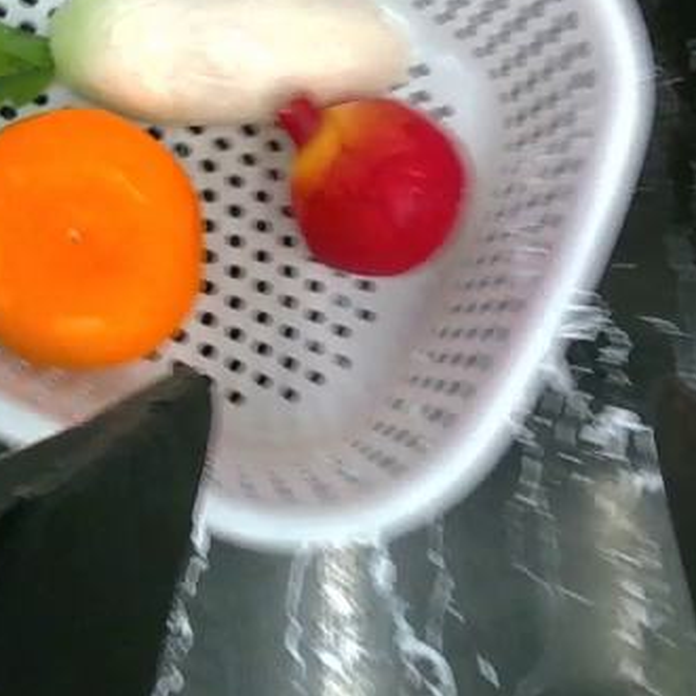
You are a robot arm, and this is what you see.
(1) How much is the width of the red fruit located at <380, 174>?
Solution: 60 mm
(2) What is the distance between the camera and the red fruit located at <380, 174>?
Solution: 274 mm
